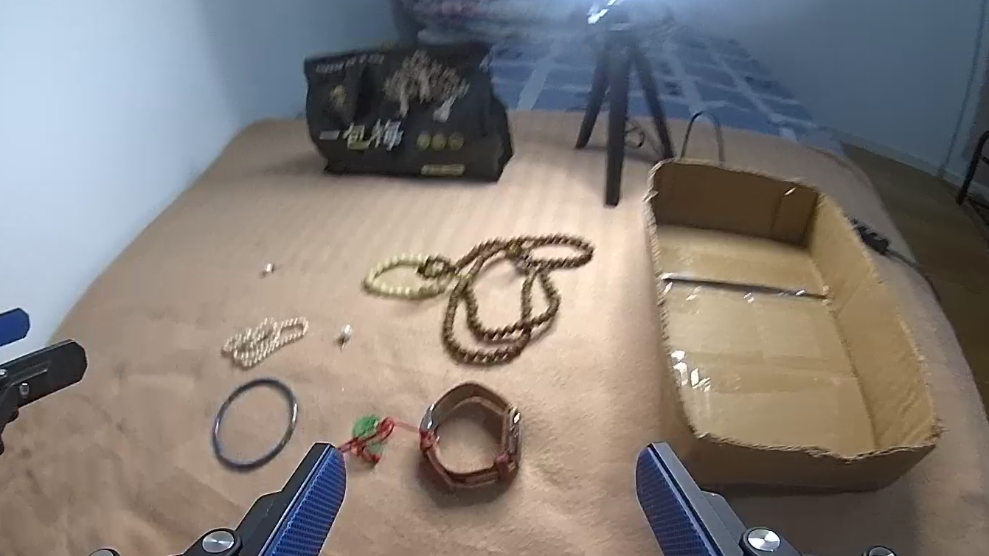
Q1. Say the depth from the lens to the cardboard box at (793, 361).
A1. about 25.9 centimeters

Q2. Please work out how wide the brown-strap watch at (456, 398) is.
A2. about 5.4 centimeters

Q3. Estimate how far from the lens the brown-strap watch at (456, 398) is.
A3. about 26.3 centimeters

